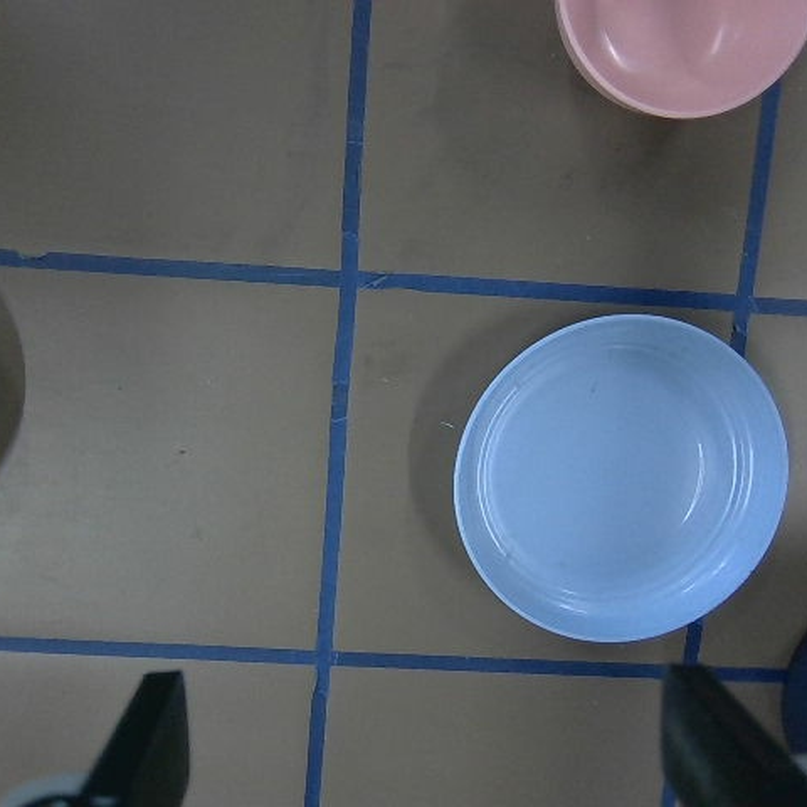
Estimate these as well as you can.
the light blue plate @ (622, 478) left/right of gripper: Right
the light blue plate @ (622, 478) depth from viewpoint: 48.3 cm
